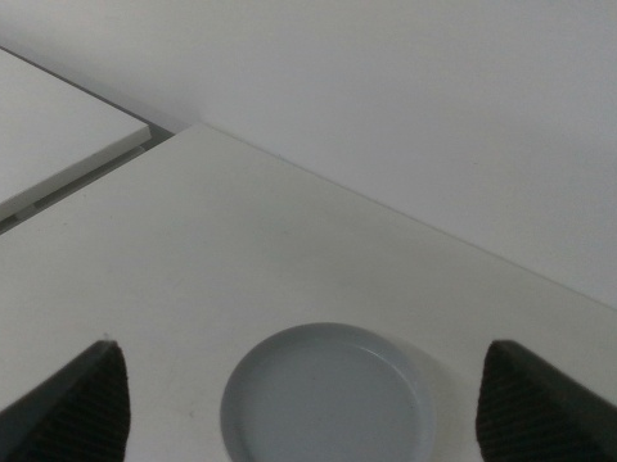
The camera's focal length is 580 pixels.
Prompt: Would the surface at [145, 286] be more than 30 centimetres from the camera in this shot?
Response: yes

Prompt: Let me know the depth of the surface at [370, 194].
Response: 74.8 centimetres

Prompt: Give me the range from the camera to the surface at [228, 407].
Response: 51.7 centimetres

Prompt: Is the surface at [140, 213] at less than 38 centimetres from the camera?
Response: no

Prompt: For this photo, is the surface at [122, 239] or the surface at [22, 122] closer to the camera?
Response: the surface at [122, 239]

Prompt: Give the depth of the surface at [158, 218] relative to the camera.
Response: 72.3 centimetres

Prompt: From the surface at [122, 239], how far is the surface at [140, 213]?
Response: 5.0 centimetres

